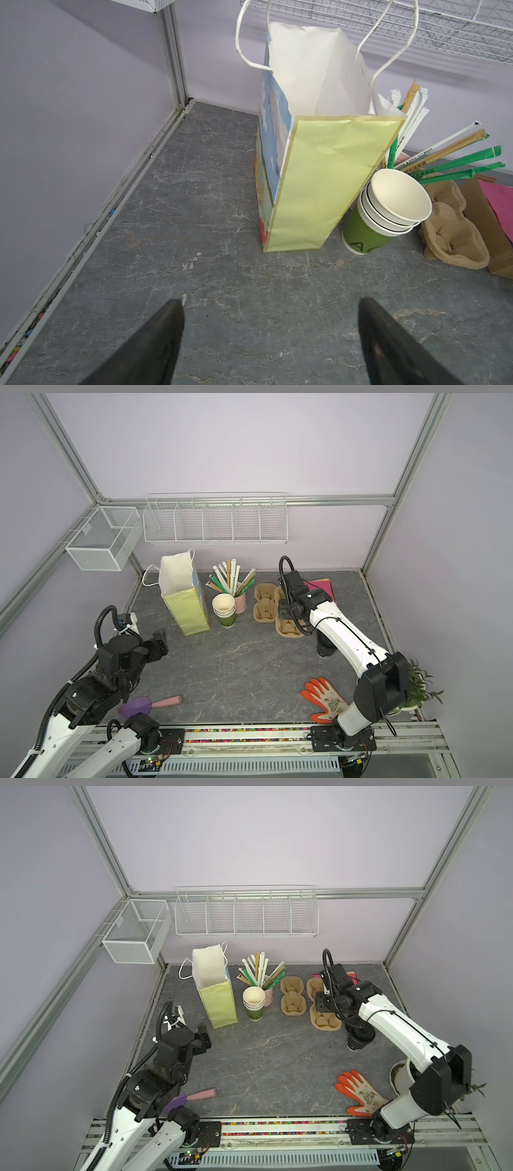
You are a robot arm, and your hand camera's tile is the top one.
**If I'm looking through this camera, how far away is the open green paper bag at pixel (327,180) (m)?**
0.247

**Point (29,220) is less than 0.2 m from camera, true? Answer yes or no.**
no

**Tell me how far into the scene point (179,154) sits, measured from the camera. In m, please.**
0.509

